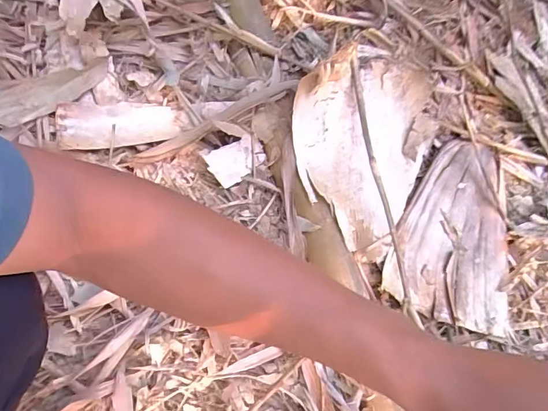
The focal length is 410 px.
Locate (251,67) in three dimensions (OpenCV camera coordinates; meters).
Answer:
(-0.039, -0.239, 0.715)

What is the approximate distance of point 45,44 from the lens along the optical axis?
70.0cm

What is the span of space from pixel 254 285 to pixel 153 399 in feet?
1.262

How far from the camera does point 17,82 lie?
2.132 feet

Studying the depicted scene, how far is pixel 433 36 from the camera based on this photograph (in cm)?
88.9

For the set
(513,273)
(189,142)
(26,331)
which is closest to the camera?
(26,331)

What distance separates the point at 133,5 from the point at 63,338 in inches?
20.87

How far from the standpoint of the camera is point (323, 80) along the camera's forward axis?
675 mm

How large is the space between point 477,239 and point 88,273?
71.5 cm

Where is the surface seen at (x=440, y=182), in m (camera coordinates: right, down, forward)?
(0.317, -0.045, 0.787)

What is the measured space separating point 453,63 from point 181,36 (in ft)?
1.836

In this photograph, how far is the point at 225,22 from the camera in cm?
73.6

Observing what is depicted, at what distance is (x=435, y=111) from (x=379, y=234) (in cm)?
32.0

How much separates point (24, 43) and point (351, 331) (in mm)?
739

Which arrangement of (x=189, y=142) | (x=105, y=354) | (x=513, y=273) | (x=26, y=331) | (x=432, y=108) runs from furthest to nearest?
1. (x=432, y=108)
2. (x=513, y=273)
3. (x=189, y=142)
4. (x=105, y=354)
5. (x=26, y=331)

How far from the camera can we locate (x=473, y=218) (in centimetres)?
78.5

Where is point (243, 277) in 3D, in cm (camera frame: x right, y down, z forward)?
(-1.9, 4.4, 25.1)

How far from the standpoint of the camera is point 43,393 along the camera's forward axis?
502 millimetres

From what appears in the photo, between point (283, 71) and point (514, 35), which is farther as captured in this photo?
point (514, 35)

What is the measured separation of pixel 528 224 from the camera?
78.6 cm

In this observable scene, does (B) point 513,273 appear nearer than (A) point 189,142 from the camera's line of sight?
No

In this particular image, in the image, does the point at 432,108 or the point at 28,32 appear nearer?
the point at 28,32

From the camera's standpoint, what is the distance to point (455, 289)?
0.727 metres
